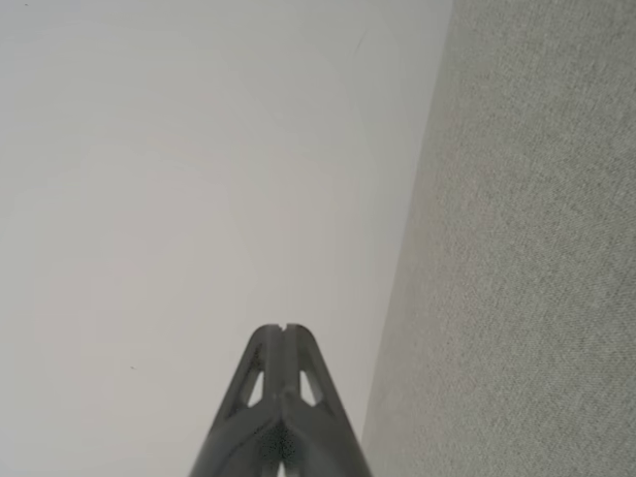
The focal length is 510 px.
### What's the depth to pixel (538,27) in cm? A rough figure will do.
22 centimeters.

### Figure out the depth difference between pixel (520,392) and the closer pixel (601,304)
Use cm. A rough figure will do.
5 centimeters.

### Estimate the camera's range to pixel (463,201). Use cm. A rough figure will do.
29 centimeters.

